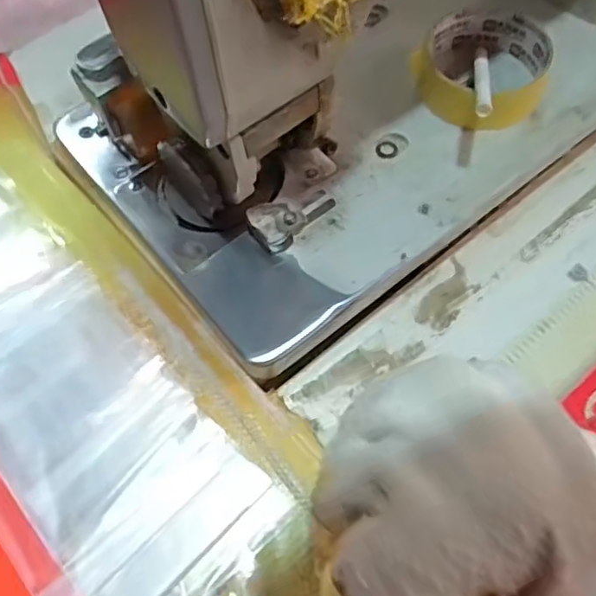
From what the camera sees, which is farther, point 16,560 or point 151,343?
point 151,343

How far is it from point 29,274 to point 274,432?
181 millimetres

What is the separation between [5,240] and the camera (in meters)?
0.385

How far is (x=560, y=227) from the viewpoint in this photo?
1.348 ft

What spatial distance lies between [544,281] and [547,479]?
0.264 m

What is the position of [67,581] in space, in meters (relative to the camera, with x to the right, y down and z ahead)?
(-0.111, 0.137, 0.286)

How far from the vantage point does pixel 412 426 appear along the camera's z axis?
0.166 m

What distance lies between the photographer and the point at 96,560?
0.961 ft

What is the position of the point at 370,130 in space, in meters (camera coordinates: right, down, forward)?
(0.047, -0.109, 0.389)

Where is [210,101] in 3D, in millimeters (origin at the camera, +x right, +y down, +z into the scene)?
(-38, -85, 260)

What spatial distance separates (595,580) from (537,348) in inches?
9.07

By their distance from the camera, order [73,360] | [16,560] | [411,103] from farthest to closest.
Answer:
[411,103]
[73,360]
[16,560]

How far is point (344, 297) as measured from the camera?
33.4 centimetres

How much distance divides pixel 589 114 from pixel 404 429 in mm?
316

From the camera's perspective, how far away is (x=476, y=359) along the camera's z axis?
1.205ft

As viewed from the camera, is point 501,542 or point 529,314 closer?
point 501,542

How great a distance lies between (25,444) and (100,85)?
199mm

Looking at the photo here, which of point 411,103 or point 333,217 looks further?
point 411,103

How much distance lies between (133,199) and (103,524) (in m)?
0.193

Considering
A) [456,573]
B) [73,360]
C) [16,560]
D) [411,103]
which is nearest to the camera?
[456,573]

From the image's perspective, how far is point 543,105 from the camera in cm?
39.1

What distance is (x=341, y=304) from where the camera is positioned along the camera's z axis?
0.335 metres

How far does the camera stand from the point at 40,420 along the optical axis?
327mm
